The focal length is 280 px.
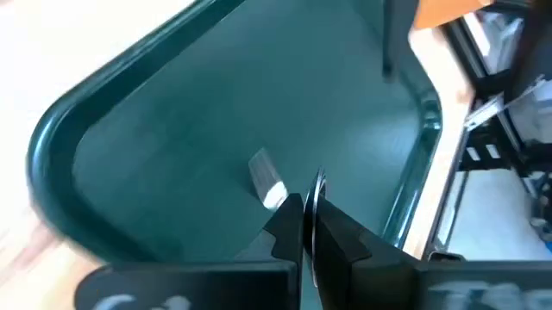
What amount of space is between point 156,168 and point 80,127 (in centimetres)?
5.7

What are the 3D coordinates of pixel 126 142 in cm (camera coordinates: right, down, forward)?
(-11.4, -1.2, 20.9)

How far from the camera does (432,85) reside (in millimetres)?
451

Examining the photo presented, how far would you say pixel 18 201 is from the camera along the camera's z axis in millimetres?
172

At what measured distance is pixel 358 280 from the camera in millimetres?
54

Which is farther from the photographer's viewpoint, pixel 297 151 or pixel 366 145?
pixel 366 145

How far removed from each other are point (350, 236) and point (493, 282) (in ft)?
0.118

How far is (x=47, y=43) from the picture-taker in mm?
192

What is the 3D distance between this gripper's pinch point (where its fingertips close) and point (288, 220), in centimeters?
3.0

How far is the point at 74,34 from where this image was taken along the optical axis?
20.2 centimetres

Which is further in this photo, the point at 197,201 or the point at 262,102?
the point at 262,102

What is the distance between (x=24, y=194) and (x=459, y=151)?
607mm

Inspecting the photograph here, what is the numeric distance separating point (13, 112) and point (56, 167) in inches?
1.77

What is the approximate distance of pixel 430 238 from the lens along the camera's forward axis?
16.86 inches

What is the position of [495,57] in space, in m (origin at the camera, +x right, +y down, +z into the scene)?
(0.487, -0.226, 0.620)

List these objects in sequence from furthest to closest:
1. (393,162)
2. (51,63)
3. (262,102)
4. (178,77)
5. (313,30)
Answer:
(393,162) > (313,30) > (262,102) > (178,77) > (51,63)

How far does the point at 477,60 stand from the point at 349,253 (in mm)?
694

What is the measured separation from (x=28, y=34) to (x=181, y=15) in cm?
10.4

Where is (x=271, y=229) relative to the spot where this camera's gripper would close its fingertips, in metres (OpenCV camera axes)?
(-0.012, 0.000, -0.035)

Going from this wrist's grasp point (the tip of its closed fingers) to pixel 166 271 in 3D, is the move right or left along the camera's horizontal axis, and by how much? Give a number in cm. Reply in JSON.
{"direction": "left", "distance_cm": 2.4}

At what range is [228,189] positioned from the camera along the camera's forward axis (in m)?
0.251

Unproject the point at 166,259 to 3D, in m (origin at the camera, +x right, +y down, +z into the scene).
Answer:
(-0.086, 0.078, 0.214)

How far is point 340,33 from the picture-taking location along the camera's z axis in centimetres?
37.3

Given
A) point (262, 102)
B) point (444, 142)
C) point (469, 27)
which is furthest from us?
point (469, 27)

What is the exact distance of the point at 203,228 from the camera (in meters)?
0.233

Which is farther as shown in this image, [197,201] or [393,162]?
[393,162]

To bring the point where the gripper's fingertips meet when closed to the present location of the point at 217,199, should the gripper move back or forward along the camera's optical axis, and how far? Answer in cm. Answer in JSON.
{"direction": "forward", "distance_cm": 13.5}
